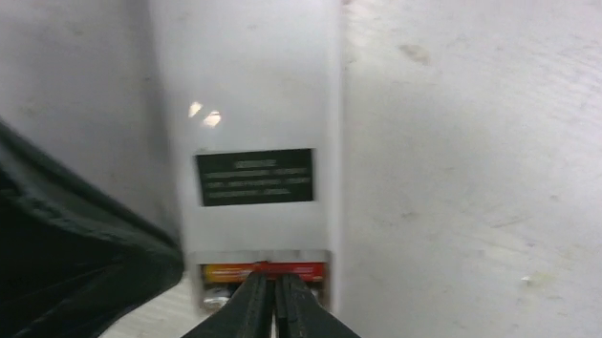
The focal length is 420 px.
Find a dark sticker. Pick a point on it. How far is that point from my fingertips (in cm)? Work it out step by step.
Where the fingertips would meet: pixel (272, 278), depth ~ 14.9 cm
Dark sticker: pixel (246, 178), depth ~ 13.2 cm
Forward = object depth - fingertip depth = 13.2 - 14.9 = -1.7 cm
Right of the fingertips ~ -0.8 cm
Down from the fingertips ~ -3.4 cm
Distance = sqrt(forward**2 + right**2 + down**2) = sqrt((-1.7)**2 + (-0.8)**2 + (-3.4)**2) = 3.9 cm
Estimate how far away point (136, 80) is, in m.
0.140
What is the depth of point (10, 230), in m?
0.085
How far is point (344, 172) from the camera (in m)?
0.146
